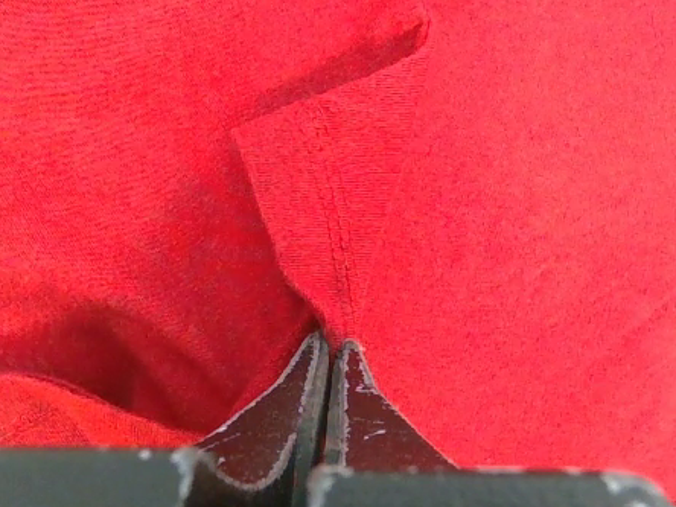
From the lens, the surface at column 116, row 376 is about 19.1 centimetres away.
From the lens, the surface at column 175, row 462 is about 3.6 centimetres away.
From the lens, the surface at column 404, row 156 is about 20.2 centimetres away.
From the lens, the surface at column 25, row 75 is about 17.9 centimetres away.
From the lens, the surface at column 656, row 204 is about 23.5 centimetres away.
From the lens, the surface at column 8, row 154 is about 17.9 centimetres away.
